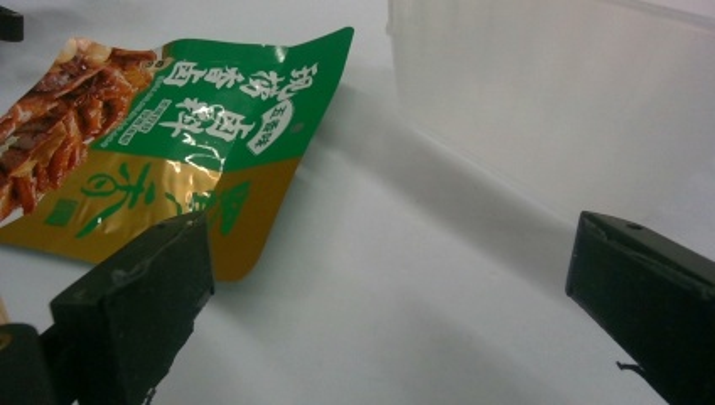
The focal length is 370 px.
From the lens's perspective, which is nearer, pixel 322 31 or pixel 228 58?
pixel 228 58

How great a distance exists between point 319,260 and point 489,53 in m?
0.109

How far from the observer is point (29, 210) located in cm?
18.7

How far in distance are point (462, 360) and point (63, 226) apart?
0.639ft

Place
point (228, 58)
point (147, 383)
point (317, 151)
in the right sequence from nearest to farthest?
point (147, 383) → point (317, 151) → point (228, 58)

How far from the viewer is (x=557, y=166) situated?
14.8cm

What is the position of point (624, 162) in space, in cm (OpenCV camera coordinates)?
(9.2, -1.3, 12.5)

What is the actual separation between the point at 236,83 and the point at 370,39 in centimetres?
10.8

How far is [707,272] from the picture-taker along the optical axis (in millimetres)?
61

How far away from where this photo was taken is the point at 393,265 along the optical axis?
0.159 metres

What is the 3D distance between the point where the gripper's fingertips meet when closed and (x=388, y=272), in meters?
0.051

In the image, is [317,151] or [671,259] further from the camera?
[317,151]

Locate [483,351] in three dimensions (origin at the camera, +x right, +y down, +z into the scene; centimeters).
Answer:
(4.7, 5.6, 13.6)

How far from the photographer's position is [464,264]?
157mm

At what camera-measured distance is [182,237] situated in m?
0.076

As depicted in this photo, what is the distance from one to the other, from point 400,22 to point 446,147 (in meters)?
0.068

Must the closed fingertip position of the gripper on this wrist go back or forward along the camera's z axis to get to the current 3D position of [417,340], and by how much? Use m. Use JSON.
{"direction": "forward", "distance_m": 0.028}

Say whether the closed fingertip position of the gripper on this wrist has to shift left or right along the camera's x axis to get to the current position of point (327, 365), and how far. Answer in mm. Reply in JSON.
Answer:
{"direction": "left", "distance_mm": 20}

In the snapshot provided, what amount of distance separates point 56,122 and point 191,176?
0.110 metres

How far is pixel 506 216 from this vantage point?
0.555 ft

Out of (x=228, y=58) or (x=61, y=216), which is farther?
(x=228, y=58)

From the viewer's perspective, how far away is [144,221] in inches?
6.90

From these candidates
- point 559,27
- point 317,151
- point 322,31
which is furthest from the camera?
point 322,31

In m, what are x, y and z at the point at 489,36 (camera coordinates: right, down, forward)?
(0.048, -0.060, 0.132)

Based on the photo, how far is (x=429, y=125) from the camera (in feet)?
0.653

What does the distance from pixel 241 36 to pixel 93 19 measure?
162 millimetres

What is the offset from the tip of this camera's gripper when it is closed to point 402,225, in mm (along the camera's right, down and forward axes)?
(12, 4, 59)
